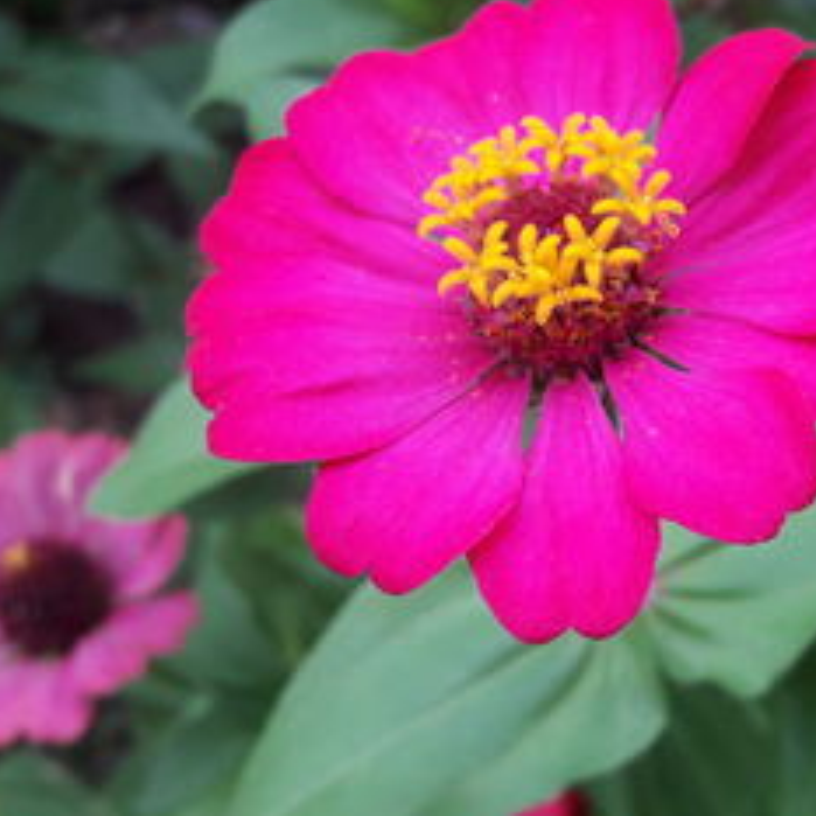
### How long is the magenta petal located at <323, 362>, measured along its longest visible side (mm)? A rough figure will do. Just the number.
24

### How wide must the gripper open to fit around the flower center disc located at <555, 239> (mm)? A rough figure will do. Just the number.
22

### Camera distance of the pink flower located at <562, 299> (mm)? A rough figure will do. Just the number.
178

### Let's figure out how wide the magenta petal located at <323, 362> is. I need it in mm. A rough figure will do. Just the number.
14

